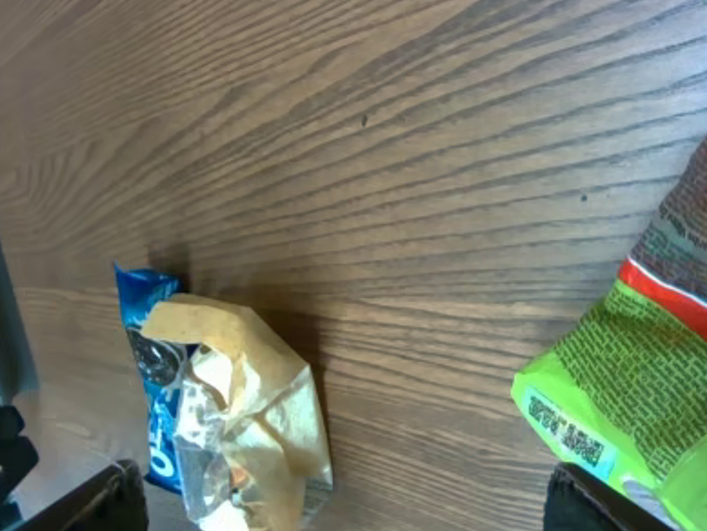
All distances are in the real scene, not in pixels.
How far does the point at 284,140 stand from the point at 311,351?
0.12m

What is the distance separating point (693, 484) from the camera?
0.524ft

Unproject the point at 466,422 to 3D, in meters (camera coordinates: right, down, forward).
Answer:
(0.053, 0.074, 0.278)

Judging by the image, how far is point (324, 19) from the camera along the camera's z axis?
0.883 feet

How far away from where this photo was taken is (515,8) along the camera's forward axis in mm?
211

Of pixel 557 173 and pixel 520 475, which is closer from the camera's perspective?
pixel 557 173

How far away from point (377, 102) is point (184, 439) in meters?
0.21

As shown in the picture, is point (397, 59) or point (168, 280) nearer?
point (397, 59)

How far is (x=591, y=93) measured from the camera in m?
0.20

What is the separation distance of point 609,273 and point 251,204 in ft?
0.66

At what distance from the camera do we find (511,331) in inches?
9.76

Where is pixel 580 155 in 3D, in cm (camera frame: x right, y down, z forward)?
(8.0, -3.9, 21.0)

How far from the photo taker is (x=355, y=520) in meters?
0.36

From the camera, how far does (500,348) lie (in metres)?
0.25

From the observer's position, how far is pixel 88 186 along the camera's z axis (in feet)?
1.55

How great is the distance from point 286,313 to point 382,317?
75 millimetres

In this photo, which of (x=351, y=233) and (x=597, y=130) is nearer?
(x=597, y=130)

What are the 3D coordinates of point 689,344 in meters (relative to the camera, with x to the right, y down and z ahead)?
(0.098, 0.023, 0.172)

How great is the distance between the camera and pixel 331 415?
34.3cm

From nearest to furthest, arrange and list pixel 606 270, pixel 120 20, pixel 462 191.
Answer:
pixel 606 270 → pixel 462 191 → pixel 120 20

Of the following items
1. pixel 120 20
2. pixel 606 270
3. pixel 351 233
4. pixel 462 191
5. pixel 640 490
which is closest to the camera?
pixel 640 490

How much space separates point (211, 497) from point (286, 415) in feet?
0.22

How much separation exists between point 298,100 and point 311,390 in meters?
0.15
